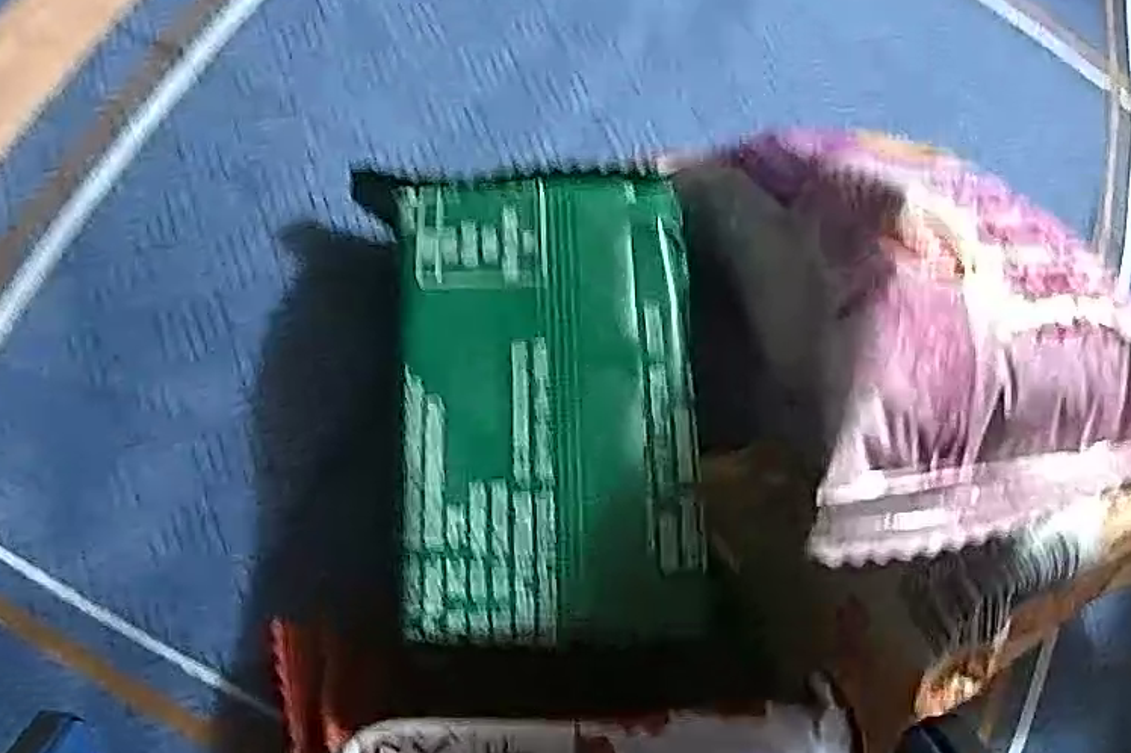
The true width of the dark green snack packet is 39 millimetres.
